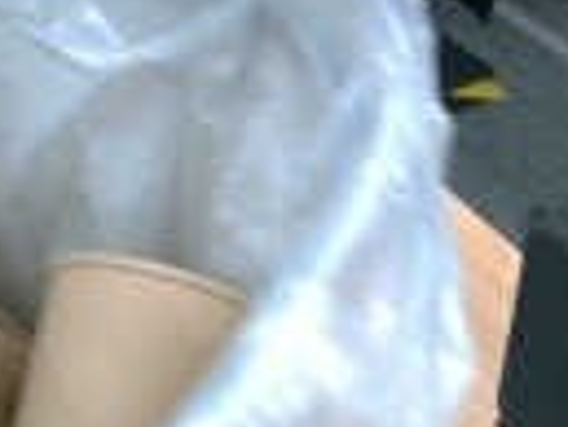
Compute the depth of point (442, 261) in camera coordinates.
=> Roughly 211 mm
Figure out the depth difference between point (85, 204) and the closer point (402, 261)
=> Roughly 90 mm
I want to know how far point (37, 178) is from the camera.
=> Roughly 287 mm
distance camera point (464, 235)
=> Roughly 543 mm
For this image, determine the depth of point (534, 398).
=> Roughly 101 mm
Estimate the camera's range to point (389, 182).
=> Roughly 195 mm
